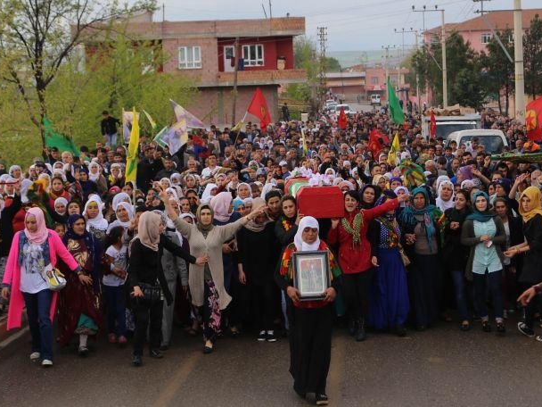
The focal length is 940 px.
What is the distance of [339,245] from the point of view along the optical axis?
33.2ft

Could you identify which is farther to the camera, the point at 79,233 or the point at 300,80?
the point at 300,80

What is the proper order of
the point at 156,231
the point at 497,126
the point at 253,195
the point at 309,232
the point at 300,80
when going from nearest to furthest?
1. the point at 309,232
2. the point at 156,231
3. the point at 253,195
4. the point at 497,126
5. the point at 300,80

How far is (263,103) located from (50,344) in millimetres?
18413

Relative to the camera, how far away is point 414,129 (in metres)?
34.8

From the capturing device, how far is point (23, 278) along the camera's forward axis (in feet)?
31.6

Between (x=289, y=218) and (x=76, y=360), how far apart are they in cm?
270

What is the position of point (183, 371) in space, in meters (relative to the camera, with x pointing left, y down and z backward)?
(0.86, 1.65, -9.22)

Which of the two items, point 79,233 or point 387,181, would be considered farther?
point 387,181

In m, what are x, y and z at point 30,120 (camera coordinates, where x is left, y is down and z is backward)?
(6.09, -2.11, -23.88)

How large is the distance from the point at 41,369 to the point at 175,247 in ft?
5.97

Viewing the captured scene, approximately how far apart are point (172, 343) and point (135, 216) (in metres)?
1.48

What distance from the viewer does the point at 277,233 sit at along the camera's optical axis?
994 cm

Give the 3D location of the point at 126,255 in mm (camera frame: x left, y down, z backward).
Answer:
(1596, 575, -10361)

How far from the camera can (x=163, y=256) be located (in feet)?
33.2

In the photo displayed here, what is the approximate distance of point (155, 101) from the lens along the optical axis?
33.4 metres

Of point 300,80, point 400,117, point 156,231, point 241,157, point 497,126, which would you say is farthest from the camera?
point 300,80

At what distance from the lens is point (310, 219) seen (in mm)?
8080

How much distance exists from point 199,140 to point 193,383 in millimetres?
17088

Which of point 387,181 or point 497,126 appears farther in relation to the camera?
point 497,126

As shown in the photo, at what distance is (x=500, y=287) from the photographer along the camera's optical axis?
10417mm

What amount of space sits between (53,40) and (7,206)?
15932 mm

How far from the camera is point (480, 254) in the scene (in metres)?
10.5
